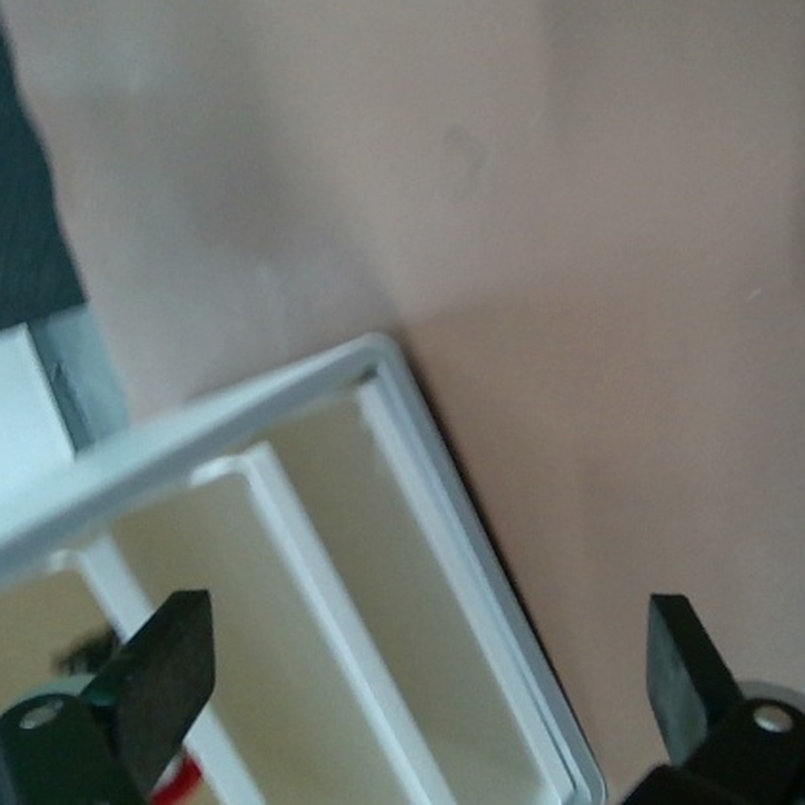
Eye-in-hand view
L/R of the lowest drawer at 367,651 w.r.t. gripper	Left
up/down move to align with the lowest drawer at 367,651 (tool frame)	Down: 88mm
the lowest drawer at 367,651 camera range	338mm
